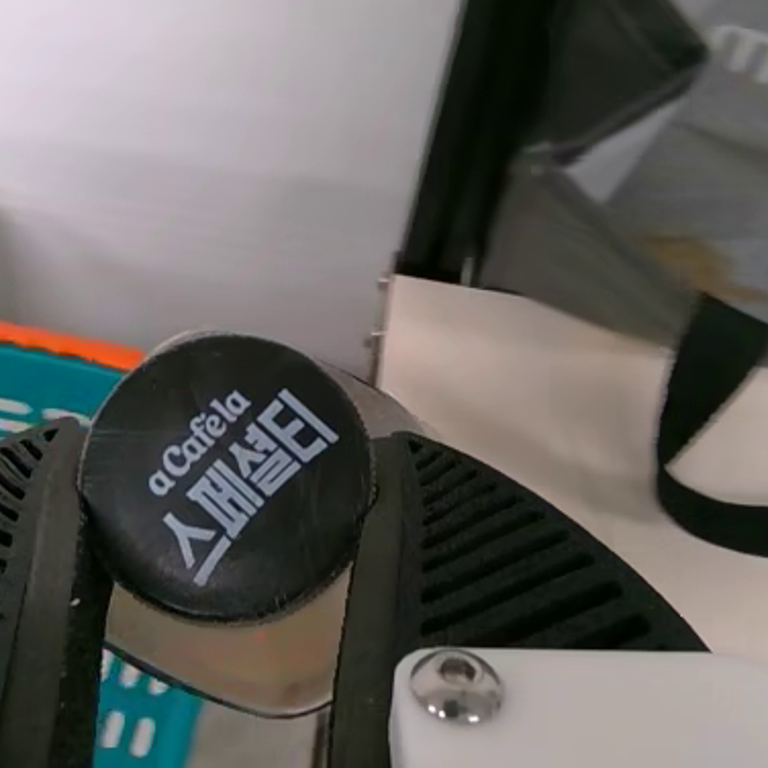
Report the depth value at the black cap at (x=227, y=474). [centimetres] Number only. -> 10.4
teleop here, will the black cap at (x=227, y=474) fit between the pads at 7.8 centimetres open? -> Yes
